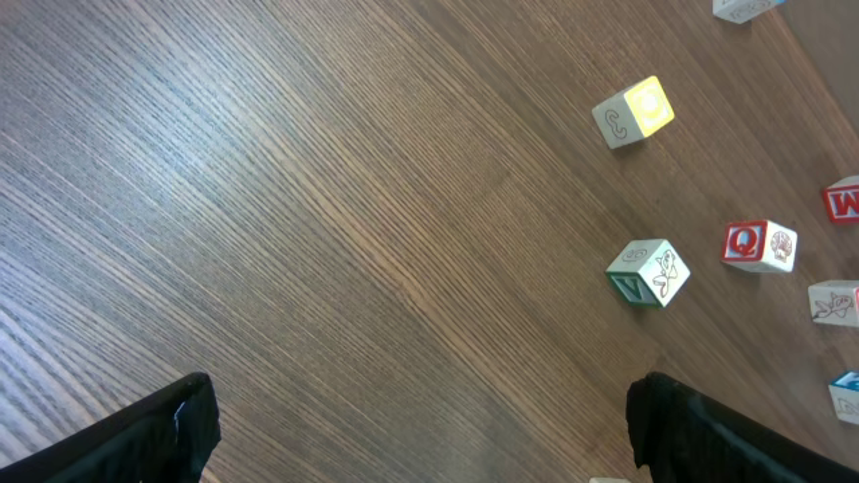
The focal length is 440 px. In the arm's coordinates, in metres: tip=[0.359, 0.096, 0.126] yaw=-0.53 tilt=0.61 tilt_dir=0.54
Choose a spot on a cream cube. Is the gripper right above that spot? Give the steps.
Cream cube: pixel (648, 273)
Going straight down, the gripper lands at: (342, 325)
Offset right in the picture ~ 0.175 m
Offset up in the picture ~ 0.028 m
Picture right, in the arm's axes = (cos(yaw), sin(yaw)) = (cos(-0.53), sin(-0.53)) = (0.863, -0.506)
Picture up, in the arm's axes = (-sin(yaw), cos(yaw)) = (0.506, 0.863)
Move = offset right * picture right + offset up * picture up = 0.175 * (0.863, -0.506) + 0.028 * (0.506, 0.863) = (0.165, -0.064) m
Target = tip + move = (0.359, 0.096) + (0.165, -0.064) = (0.524, 0.032) m
Length of the move = sqrt(0.165**2 + (-0.064)**2) = 0.177 m
Lined up (within 0.02 m)? 0.177 >= 0.02, so no
